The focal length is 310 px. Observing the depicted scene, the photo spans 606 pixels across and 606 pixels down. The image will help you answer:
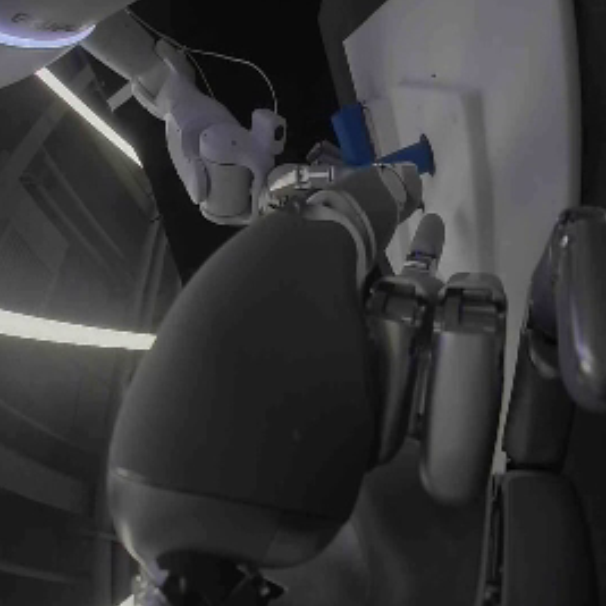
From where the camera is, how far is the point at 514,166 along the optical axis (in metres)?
0.079

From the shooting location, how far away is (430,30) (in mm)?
104

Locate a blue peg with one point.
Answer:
[414,155]

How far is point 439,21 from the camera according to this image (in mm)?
94

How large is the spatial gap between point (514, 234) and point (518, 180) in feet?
0.059

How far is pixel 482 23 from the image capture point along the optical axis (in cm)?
6.9

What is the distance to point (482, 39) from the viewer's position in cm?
7.2

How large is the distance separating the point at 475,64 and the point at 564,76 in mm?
42

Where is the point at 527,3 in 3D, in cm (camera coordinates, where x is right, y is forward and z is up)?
(5.4, 4.7, 5.7)

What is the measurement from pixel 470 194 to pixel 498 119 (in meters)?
0.029

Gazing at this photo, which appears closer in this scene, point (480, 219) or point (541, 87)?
point (541, 87)

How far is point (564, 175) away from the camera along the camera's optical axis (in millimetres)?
58

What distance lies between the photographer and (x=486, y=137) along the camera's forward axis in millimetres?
90

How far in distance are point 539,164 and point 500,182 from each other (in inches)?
0.96

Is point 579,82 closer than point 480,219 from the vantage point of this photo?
Yes

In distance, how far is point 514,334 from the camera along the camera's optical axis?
0.113 m

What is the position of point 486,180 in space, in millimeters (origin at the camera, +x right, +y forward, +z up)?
(68, 98, 35)
